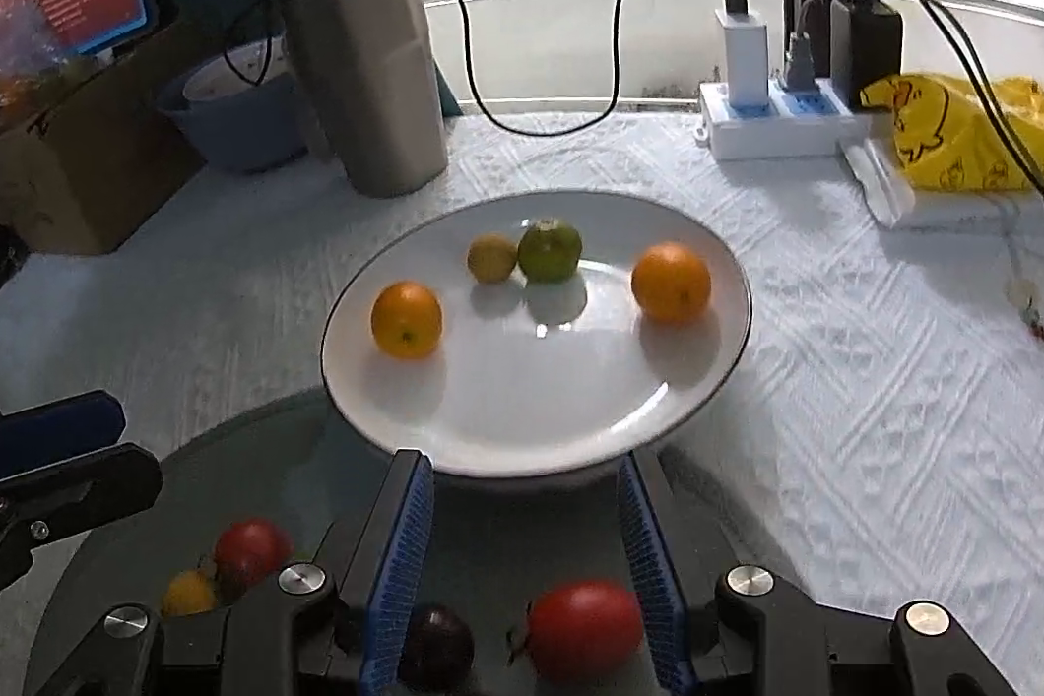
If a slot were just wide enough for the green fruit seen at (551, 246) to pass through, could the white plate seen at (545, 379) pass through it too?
No
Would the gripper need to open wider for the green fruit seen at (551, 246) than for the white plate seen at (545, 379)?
No
